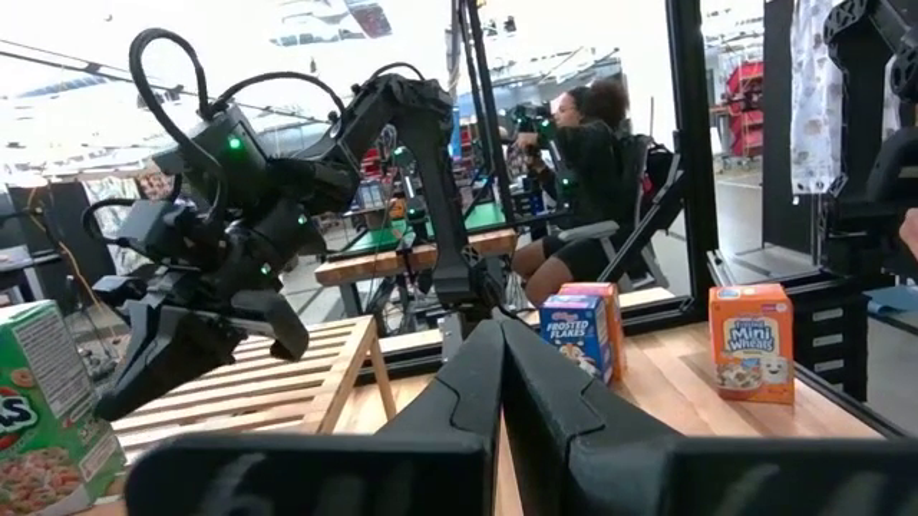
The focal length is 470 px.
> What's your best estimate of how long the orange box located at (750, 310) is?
approx. 13.1 cm
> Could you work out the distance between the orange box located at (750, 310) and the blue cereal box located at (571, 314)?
approx. 19.3 cm
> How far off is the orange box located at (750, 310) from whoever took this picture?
approx. 49.8 cm
